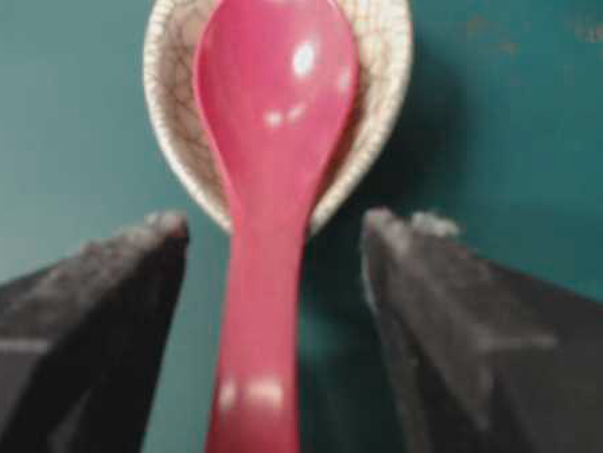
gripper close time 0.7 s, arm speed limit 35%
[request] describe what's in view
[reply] A pinkish-red spoon lies over a cream dish with a crackle pattern on a dark green surface, with dark gripper fingers on either side.
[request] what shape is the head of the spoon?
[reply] A rounded oval
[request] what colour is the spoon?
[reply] The spoon is pinkish red.
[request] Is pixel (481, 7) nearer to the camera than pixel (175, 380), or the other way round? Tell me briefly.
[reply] Of pixel (175, 380) and pixel (481, 7), the shallower in depth is pixel (175, 380).
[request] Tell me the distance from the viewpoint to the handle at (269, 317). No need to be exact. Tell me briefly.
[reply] In this image, the depth of the handle at (269, 317) is roughly 0.15 metres.
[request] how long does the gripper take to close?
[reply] The gripper takes 0.7 s to close.
